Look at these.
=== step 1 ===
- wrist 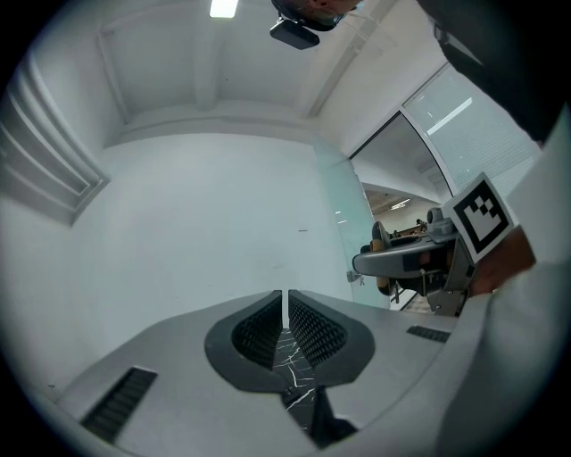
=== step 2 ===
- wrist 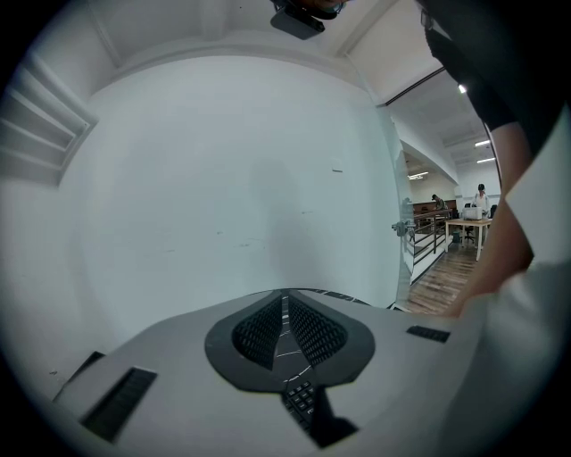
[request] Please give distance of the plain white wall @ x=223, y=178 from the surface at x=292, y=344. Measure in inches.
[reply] 30.8 inches.
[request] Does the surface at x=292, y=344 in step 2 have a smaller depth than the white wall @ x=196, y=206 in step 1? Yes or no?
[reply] Yes.
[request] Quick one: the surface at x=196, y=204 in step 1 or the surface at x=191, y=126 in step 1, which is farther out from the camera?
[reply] The surface at x=191, y=126 in step 1.
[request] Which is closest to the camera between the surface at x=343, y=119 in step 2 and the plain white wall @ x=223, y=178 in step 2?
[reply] The plain white wall @ x=223, y=178 in step 2.
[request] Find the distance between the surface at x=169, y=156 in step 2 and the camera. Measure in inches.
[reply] 21.3 inches.
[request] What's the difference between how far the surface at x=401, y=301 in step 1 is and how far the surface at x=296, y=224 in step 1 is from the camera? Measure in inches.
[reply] 23.2 inches.
